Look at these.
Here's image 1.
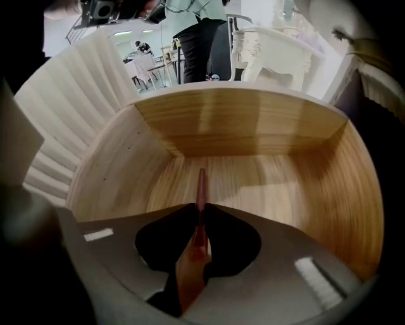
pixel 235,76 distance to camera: 4 feet.
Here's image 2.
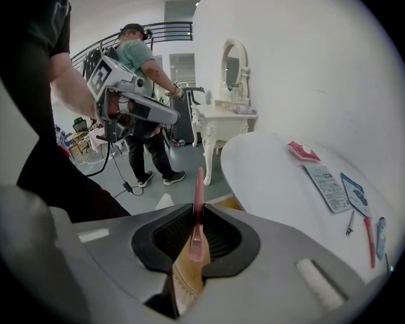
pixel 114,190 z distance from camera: 4 feet.
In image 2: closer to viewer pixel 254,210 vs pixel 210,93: Pixel 254,210.
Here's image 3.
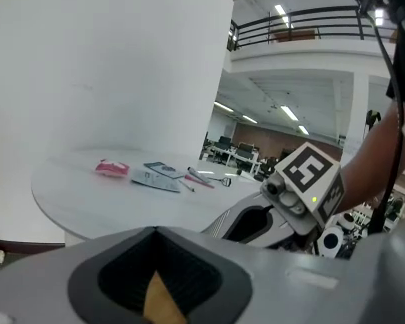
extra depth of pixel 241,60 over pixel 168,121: 6 feet.
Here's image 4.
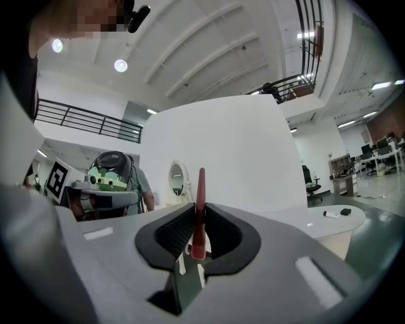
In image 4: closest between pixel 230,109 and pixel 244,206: Pixel 244,206.
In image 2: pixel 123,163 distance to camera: 5 feet.
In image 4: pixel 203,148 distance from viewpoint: 5 feet.
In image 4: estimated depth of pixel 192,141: 5 feet.
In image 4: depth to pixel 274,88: 7 feet.
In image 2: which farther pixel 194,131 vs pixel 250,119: Pixel 194,131.
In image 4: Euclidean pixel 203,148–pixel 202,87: 17 feet.
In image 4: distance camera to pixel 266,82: 13 feet.
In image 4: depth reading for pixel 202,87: 15 feet.
